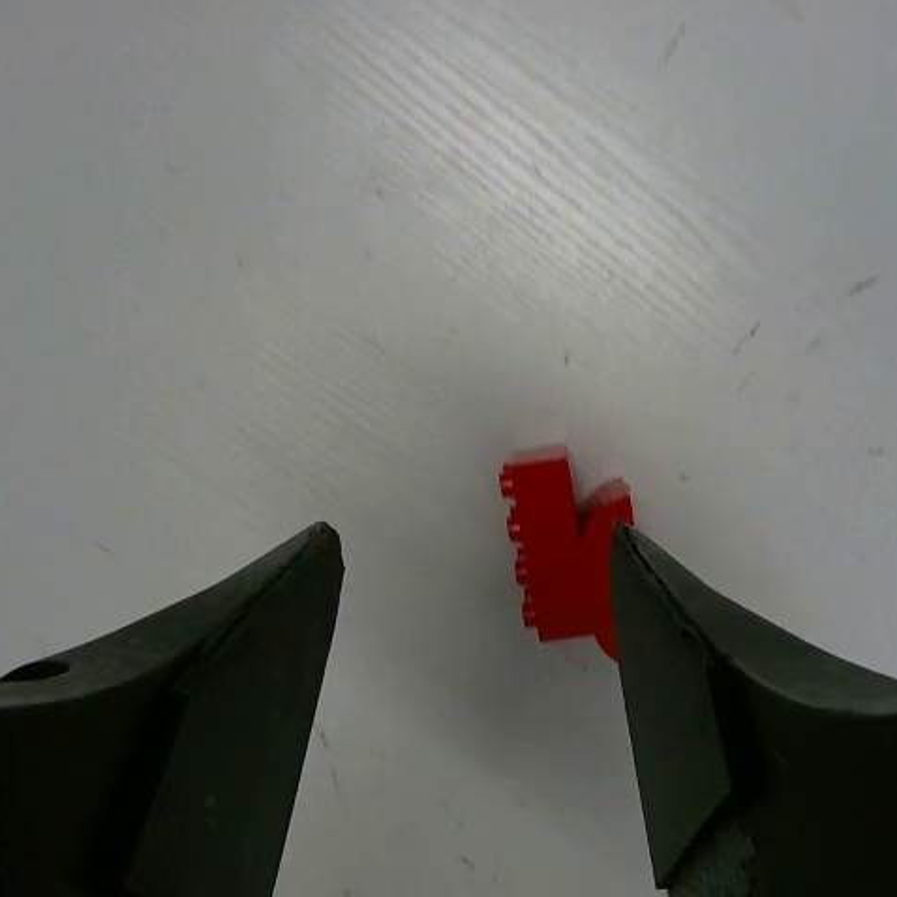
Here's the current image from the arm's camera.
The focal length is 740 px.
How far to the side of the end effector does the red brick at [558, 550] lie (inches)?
Probably 0.9 inches right.
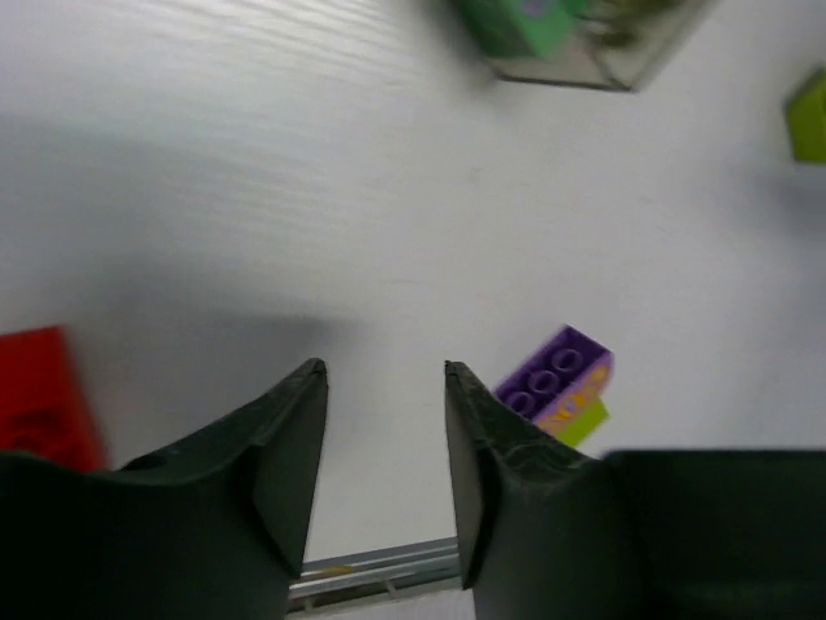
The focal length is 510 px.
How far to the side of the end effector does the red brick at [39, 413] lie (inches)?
Probably 4.2 inches left.
